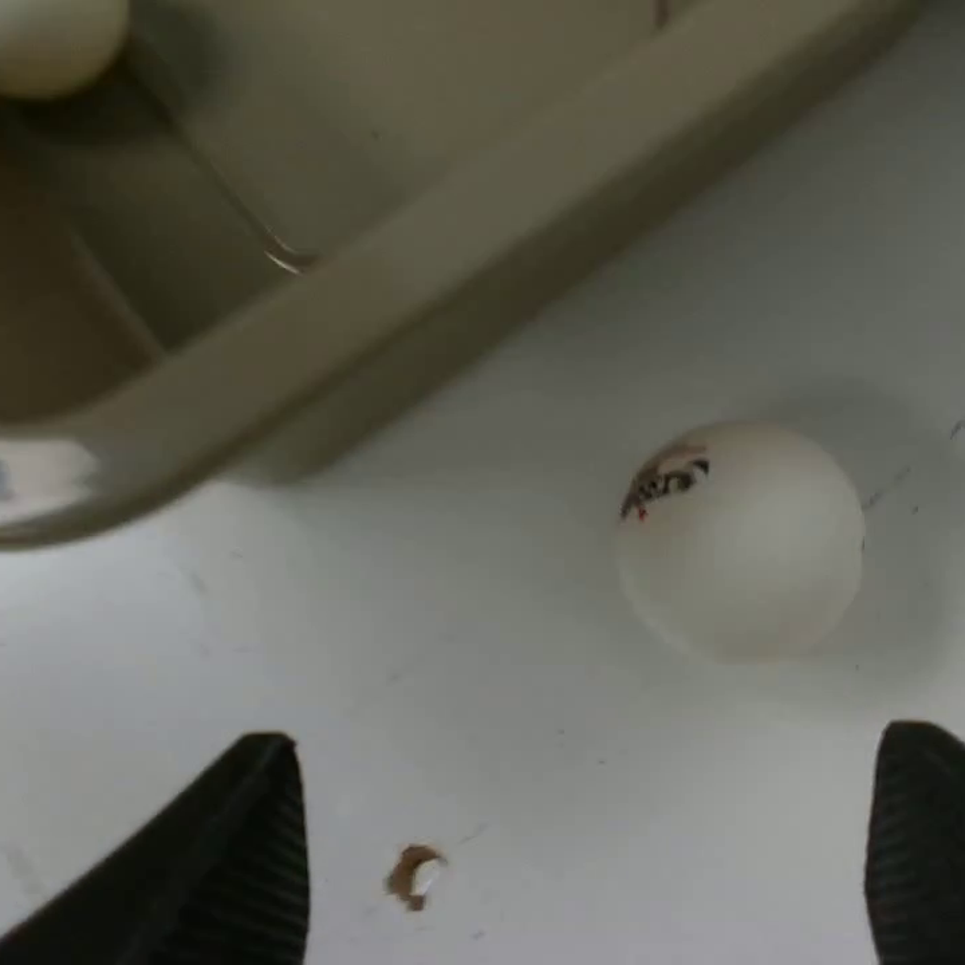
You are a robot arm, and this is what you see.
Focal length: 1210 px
width of the marked ball near column 740, row 543	4.2cm
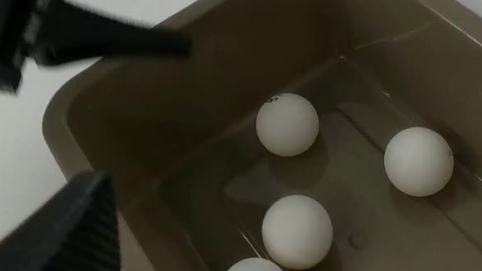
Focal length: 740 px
width of the ball near column 296, row 231	4.1cm
